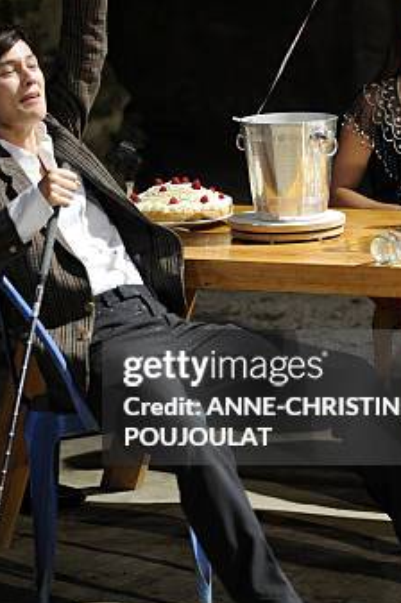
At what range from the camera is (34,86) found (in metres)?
7.90

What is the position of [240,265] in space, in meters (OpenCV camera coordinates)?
(0.08, -0.07, 7.82)

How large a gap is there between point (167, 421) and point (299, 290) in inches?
19.6

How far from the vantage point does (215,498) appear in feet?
23.6

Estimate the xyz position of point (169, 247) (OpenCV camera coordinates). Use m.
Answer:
(-0.06, -0.11, 7.99)

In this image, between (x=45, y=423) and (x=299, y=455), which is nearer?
(x=45, y=423)

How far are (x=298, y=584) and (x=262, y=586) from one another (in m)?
0.91

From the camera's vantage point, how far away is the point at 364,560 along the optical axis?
8204 mm

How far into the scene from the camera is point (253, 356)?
7.96 m

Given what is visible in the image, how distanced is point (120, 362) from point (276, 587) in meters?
0.74

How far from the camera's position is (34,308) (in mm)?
7582

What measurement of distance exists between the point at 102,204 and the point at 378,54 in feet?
24.9

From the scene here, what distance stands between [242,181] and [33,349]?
25.0 ft

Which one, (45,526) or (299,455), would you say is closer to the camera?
(45,526)

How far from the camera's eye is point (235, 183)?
1523 centimetres

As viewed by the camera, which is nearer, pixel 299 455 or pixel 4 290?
pixel 4 290

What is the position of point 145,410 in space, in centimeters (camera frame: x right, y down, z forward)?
(-11, 21, 747)

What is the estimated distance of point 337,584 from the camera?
7.98m

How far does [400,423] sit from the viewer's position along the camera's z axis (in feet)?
25.9

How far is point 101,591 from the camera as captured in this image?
315 inches

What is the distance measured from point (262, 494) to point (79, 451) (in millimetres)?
816
